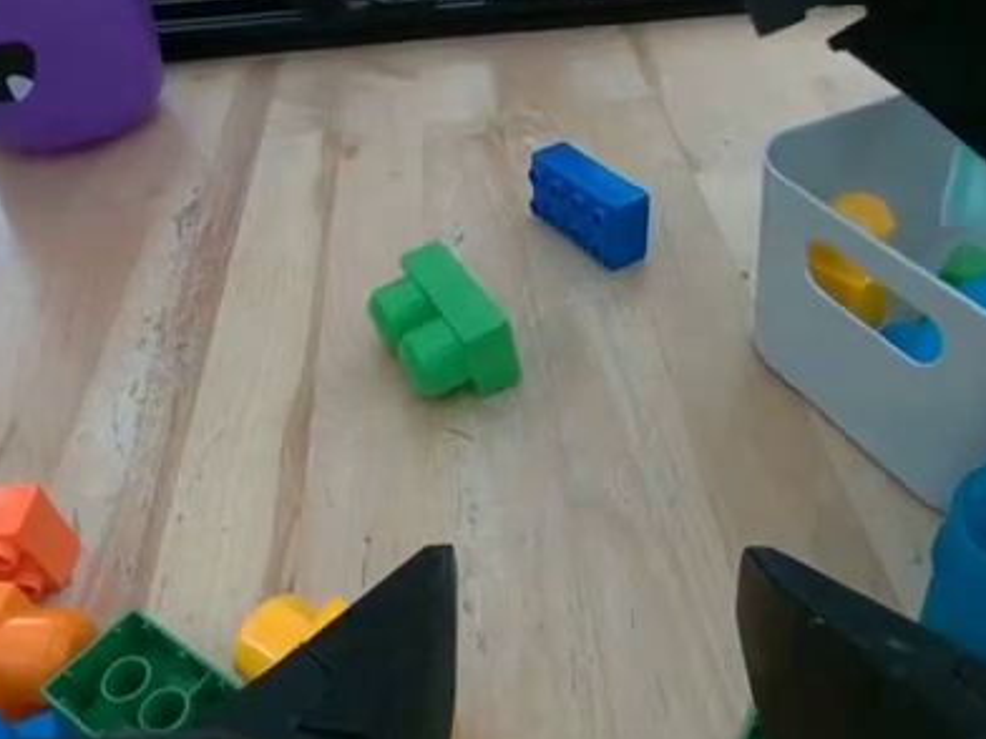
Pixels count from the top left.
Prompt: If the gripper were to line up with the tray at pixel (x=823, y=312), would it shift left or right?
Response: From the hand's current position, the tray at pixel (x=823, y=312) is to the right.

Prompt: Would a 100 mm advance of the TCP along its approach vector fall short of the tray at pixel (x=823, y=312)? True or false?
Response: true

